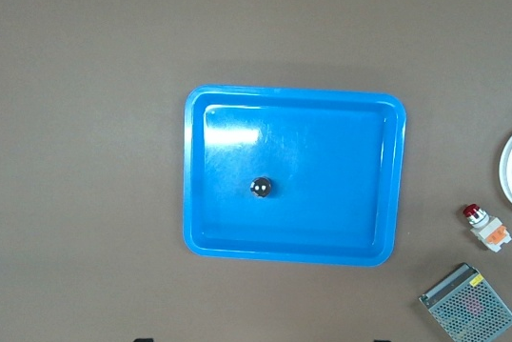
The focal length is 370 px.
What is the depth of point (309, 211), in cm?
60.4
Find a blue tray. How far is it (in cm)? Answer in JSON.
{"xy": [323, 150], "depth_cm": 58.8}
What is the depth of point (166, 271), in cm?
62.8
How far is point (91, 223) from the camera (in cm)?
61.7
